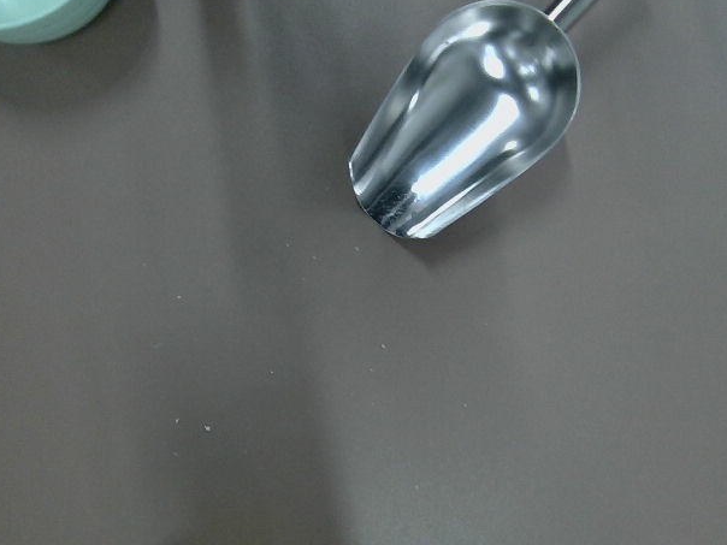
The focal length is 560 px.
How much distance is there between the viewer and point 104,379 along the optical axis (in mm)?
347

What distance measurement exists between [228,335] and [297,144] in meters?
0.128

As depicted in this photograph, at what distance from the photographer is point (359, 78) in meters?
0.359

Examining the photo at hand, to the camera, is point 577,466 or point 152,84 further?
point 152,84

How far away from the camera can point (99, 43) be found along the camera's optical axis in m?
0.367

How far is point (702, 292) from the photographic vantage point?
1.115 feet

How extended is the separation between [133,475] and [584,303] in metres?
0.296

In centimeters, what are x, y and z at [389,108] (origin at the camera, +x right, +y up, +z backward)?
(1.5, 9.7, -32.9)

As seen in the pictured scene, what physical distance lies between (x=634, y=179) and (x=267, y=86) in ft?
0.790

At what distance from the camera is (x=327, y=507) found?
1.103 ft

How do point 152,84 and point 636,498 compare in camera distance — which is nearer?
point 636,498

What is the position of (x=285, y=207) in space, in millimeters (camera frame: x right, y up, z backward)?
(-49, 41, -353)

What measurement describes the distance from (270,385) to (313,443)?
0.144 ft

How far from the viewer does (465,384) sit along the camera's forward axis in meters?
0.339

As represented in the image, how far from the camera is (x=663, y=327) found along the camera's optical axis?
33.9 cm

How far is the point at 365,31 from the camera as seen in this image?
0.361 metres

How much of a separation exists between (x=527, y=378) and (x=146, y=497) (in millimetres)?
243

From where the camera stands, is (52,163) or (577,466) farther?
(52,163)

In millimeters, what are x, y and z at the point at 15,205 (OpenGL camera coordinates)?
(-222, 43, -358)

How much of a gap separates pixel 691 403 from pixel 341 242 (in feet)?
0.774

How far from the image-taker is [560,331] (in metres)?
0.340
